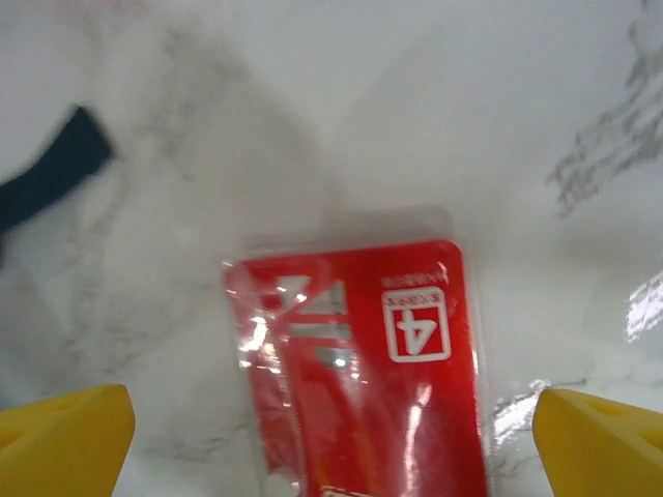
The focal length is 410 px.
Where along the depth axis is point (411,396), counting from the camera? Somewhere near 12.6 cm.
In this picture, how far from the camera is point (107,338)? Close to 18.1 cm.
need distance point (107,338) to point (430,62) Close to 17.1 cm.
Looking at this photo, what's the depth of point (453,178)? The camera is 11.7 cm from point (453,178).
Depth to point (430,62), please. 11.4 cm.
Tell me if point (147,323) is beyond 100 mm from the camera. Yes.
